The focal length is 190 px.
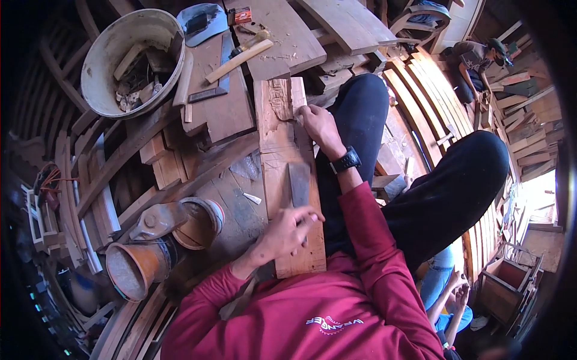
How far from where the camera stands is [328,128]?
350 mm

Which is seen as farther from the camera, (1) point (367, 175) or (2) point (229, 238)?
(2) point (229, 238)

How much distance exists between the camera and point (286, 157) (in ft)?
1.288

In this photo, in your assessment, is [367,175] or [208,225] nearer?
[367,175]

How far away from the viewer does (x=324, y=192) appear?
16.03 inches

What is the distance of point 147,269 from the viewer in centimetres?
59.2

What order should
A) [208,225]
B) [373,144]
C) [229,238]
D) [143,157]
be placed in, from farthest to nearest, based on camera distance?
[229,238] → [208,225] → [143,157] → [373,144]

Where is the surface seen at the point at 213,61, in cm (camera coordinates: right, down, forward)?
(-20.6, -35.1, 41.1)

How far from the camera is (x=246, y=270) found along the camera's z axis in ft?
1.038

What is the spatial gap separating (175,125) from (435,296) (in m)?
1.133

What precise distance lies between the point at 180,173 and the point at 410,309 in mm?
736

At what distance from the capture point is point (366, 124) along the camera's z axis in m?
0.366

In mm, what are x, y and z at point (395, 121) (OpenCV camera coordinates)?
(765, -439, 1076)

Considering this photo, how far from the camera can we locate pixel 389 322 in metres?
0.211

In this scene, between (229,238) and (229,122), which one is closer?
(229,122)

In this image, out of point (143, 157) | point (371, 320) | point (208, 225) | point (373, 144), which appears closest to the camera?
point (371, 320)

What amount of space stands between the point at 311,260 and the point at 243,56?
54.3 centimetres

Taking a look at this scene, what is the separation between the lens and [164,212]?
0.633 metres

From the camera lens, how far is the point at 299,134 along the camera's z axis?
397mm

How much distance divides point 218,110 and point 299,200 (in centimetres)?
29.0

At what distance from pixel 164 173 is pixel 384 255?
71.5 cm

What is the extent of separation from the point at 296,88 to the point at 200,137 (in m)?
0.368

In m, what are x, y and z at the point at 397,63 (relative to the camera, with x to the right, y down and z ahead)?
(0.789, -0.860, 0.925)
